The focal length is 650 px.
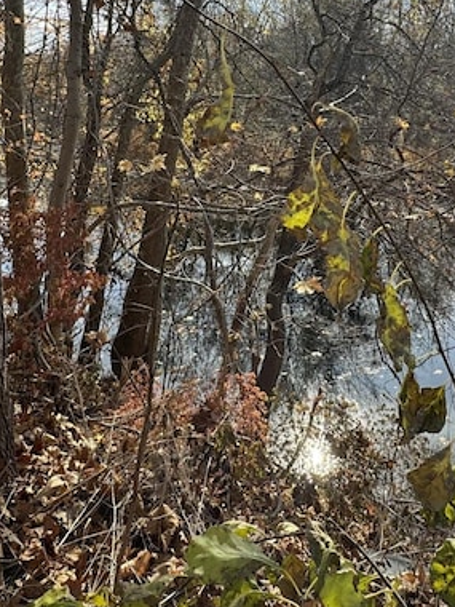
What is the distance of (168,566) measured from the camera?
9.21 feet

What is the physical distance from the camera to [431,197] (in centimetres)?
555

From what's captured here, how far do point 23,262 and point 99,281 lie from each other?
646 mm

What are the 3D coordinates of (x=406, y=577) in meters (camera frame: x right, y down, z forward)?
(0.71, 1.05, 2.89)

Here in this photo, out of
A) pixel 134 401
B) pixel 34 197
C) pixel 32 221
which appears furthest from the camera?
pixel 34 197

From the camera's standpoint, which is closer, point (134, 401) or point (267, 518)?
point (267, 518)

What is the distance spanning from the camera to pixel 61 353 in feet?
15.9

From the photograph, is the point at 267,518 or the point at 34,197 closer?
the point at 267,518

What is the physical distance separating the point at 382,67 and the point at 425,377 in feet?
16.6

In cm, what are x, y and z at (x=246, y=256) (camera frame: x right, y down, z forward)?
(17, -45, 579)

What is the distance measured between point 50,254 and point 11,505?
7.75ft

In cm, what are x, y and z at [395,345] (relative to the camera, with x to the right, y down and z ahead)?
(22, 5, 89)

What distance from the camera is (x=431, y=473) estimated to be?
1095 millimetres

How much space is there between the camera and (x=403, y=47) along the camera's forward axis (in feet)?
34.0

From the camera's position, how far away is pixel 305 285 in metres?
4.53

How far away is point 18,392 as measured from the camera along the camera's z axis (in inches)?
185

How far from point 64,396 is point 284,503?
6.30 ft

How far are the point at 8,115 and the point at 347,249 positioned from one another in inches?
251

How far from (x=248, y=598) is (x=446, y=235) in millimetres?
6915

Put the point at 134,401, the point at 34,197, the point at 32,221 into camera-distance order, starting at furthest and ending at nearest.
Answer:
the point at 34,197 > the point at 32,221 > the point at 134,401

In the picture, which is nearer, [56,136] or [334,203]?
[334,203]

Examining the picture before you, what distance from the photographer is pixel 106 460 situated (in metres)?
3.58

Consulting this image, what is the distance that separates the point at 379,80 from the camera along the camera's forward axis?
11.0 metres
